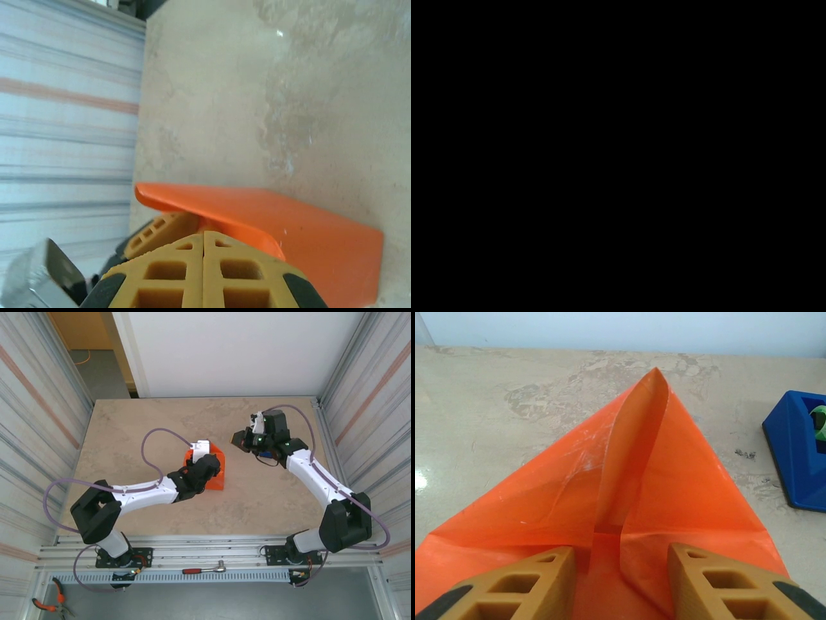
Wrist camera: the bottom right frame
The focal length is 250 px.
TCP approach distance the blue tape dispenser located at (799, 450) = 21.0 cm
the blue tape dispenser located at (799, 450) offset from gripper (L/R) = right 21.8 cm
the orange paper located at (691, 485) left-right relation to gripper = right
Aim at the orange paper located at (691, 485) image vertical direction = up
